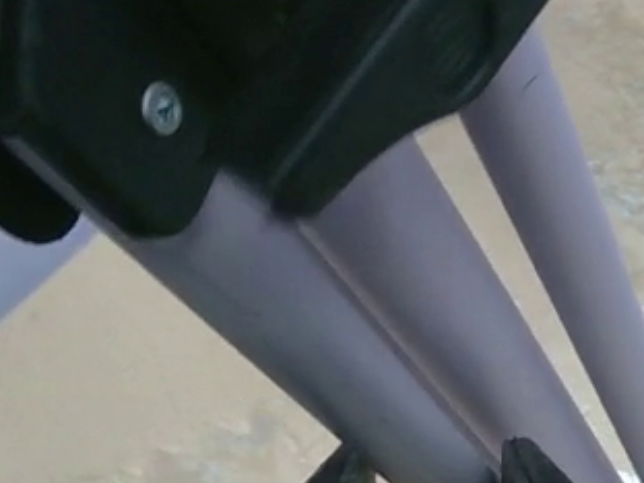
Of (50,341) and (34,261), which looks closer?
(50,341)

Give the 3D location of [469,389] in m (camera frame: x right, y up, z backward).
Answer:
(0.022, -0.022, -0.129)

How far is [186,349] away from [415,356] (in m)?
0.361

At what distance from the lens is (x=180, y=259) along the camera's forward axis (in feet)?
0.280

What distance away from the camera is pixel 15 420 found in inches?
19.27

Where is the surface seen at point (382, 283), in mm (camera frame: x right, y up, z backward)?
(8, -5, -113)

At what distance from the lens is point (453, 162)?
47.4cm

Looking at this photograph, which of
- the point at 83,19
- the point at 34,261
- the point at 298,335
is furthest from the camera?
the point at 34,261

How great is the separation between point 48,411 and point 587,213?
0.406 meters

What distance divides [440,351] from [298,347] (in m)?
0.031

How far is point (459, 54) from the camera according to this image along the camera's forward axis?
0.072 meters

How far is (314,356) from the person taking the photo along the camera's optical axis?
0.102m

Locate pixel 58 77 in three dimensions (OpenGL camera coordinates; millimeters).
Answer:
(-19, 12, -68)

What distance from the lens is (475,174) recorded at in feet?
1.522

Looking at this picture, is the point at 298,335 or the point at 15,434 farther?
the point at 15,434

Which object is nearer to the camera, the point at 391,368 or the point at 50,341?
the point at 391,368

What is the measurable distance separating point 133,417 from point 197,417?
3.6 cm

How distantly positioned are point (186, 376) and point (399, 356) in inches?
14.07

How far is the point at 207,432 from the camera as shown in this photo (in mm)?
437

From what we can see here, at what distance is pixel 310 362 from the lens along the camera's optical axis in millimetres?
102

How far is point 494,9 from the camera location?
0.071 meters

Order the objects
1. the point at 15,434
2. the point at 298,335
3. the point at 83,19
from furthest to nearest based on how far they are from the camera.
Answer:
the point at 15,434, the point at 298,335, the point at 83,19
